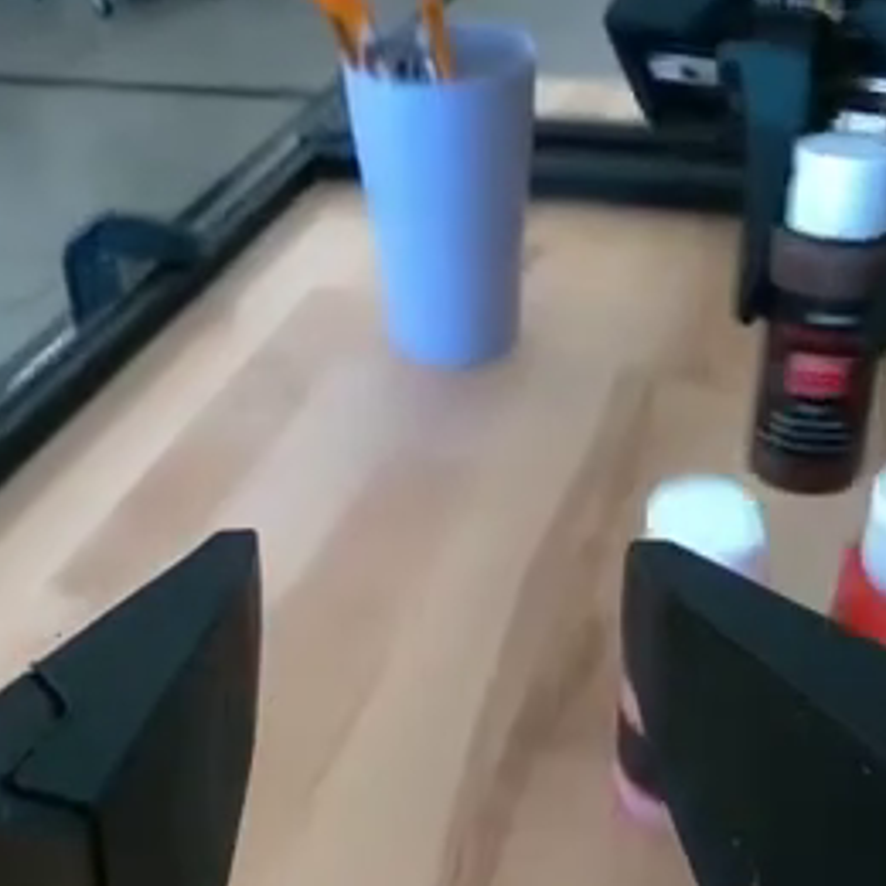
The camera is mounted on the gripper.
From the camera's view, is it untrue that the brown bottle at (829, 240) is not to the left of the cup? no
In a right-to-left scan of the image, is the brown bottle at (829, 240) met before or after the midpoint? before
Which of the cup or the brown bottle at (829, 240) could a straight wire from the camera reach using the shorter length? the brown bottle
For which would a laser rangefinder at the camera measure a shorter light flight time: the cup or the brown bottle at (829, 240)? the brown bottle
